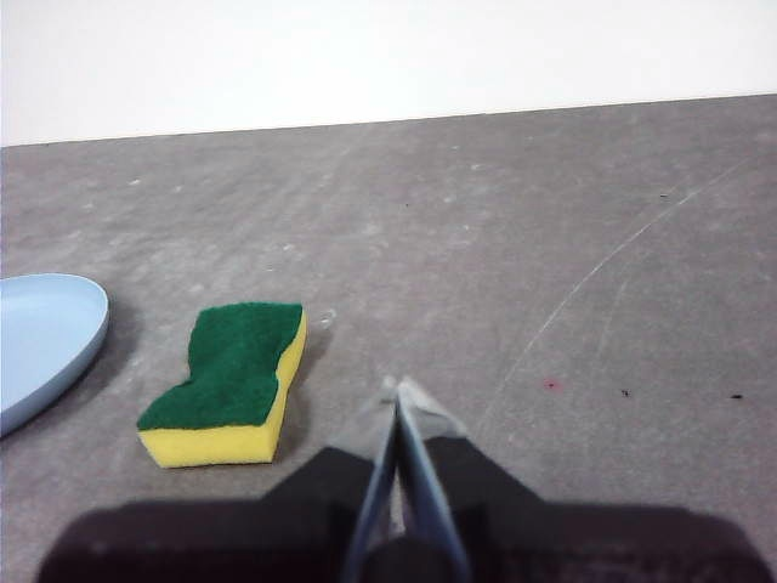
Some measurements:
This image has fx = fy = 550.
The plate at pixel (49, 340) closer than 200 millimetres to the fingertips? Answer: nope
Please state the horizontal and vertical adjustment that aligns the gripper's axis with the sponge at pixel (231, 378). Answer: left 9 centimetres, down 8 centimetres
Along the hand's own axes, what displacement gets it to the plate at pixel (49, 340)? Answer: left 25 centimetres, down 11 centimetres, forward 24 centimetres
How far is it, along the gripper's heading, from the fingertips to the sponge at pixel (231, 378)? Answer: 14 centimetres
